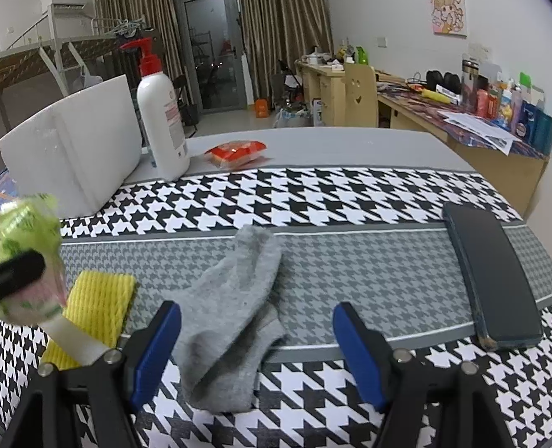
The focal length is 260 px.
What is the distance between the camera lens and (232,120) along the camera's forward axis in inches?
125.87

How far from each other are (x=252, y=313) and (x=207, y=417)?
0.07 meters

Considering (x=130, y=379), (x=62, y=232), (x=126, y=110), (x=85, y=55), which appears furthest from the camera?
(x=85, y=55)

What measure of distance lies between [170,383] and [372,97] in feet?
3.31

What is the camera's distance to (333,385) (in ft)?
0.39

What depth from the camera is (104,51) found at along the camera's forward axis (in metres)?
2.26

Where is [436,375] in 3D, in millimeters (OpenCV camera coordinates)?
(53, 47, 58)

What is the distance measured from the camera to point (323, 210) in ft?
0.81

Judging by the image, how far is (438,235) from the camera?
0.683 feet

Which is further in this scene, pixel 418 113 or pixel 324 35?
pixel 324 35

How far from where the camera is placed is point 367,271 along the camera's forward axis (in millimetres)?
184

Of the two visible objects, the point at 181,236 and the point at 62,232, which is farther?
the point at 62,232

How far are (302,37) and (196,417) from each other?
385.8 centimetres

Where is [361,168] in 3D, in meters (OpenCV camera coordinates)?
(0.111, -0.072, 0.313)

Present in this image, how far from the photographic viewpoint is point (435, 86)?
0.85 meters

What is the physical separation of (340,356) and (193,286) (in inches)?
4.40

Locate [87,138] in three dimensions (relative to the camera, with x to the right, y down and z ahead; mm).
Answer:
(-235, -114, 245)

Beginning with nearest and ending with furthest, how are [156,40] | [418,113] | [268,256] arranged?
[268,256], [418,113], [156,40]

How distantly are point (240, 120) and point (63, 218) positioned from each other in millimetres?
3162

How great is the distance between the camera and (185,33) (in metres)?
2.77

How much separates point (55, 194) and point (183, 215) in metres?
0.20

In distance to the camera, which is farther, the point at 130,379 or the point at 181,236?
the point at 181,236

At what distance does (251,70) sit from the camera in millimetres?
3112
